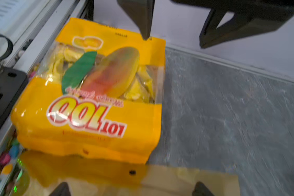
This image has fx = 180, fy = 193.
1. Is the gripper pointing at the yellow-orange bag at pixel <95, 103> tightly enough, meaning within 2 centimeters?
No.
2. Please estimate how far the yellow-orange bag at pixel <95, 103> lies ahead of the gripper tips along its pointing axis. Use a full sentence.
The fingertips would draw level with the yellow-orange bag at pixel <95, 103> after a forward move of 8.1 centimeters.
